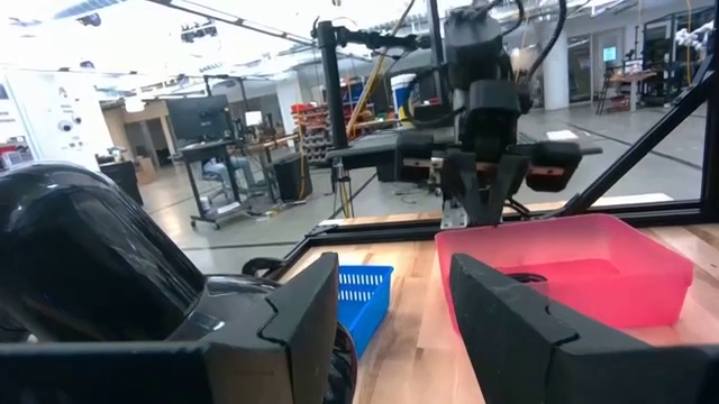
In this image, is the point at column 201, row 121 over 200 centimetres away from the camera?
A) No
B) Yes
B
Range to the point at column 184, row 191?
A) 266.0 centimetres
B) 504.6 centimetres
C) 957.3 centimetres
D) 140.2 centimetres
B
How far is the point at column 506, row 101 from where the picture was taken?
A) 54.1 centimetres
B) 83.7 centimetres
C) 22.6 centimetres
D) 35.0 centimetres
D
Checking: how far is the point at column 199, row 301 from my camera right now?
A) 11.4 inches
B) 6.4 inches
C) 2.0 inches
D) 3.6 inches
B
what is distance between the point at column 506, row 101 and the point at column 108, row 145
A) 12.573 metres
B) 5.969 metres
B
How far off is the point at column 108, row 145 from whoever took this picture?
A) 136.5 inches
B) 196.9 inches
B
